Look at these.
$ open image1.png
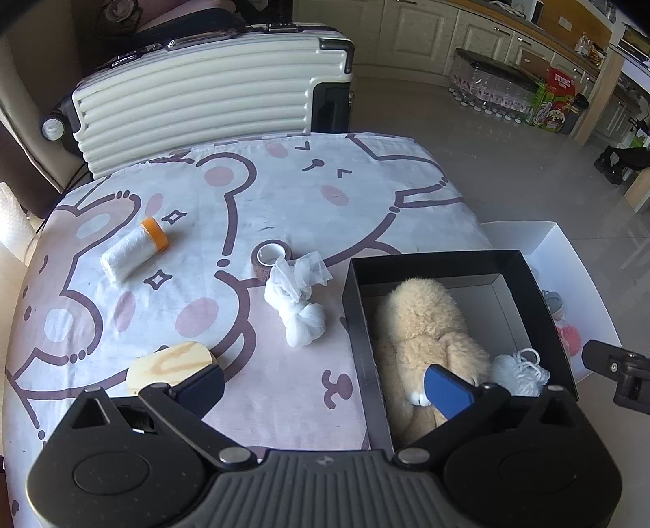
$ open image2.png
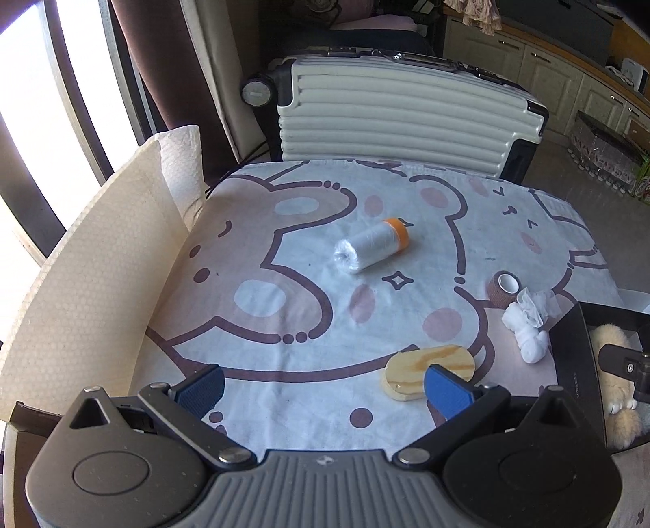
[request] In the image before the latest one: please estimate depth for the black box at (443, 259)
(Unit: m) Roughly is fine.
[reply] About 0.28 m.
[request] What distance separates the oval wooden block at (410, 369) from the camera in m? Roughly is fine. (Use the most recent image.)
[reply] About 0.27 m.
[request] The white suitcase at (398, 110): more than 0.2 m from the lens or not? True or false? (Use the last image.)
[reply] True.
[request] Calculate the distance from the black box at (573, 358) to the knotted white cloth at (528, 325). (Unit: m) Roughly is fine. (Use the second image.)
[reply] About 0.07 m.
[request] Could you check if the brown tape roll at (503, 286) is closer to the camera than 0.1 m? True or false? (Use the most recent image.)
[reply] False.
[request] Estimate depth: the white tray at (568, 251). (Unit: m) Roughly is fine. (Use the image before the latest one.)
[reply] About 0.48 m.
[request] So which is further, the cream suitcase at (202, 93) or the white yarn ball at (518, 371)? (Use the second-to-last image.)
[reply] The cream suitcase.
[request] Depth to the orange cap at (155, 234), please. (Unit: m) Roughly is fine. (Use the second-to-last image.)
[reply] About 0.31 m.
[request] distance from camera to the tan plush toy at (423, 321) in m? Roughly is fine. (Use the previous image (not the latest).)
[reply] About 0.23 m.
